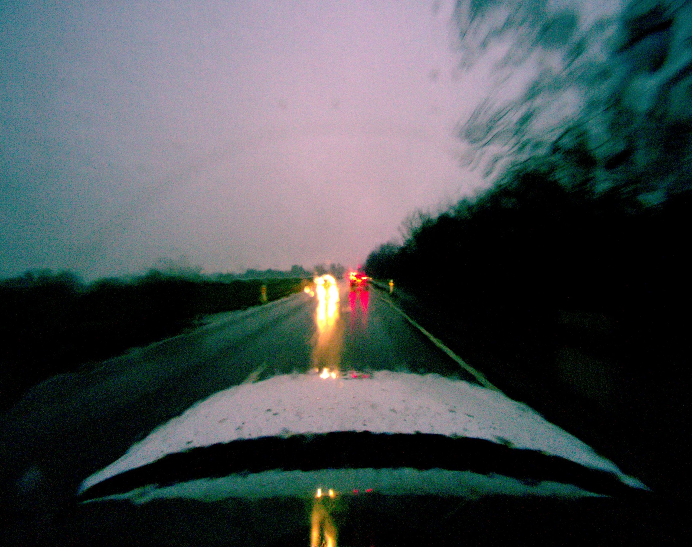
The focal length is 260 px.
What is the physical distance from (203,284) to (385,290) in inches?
483

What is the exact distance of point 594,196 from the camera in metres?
7.48

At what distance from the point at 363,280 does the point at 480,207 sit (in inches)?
514

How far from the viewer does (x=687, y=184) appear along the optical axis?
9934 millimetres

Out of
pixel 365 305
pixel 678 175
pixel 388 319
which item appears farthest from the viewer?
pixel 365 305

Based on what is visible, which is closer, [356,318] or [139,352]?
[139,352]

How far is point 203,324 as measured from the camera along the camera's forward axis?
9.43m

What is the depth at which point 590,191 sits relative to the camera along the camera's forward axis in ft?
25.1

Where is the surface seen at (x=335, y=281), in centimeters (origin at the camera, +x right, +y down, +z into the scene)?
(-138, 106, 3750)

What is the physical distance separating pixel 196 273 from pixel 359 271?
1377cm

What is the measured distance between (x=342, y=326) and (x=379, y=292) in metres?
12.9

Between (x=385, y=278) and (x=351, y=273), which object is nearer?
(x=385, y=278)

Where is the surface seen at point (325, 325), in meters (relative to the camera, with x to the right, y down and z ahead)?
(-0.60, 1.53, 7.88)

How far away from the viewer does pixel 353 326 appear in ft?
24.5

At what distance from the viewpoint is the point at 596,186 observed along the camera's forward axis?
805 cm

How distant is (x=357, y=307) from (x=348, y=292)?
1608 millimetres

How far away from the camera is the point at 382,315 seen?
956 centimetres

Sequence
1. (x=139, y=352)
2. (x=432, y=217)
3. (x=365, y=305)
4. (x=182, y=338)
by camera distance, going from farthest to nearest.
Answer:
(x=365, y=305), (x=432, y=217), (x=182, y=338), (x=139, y=352)

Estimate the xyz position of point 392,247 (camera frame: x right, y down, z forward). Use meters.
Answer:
(7.56, -4.16, 41.73)

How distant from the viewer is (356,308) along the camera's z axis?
2445 centimetres

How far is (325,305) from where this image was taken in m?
13.4

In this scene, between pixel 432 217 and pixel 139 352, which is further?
pixel 432 217

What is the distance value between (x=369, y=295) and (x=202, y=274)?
14.2 meters
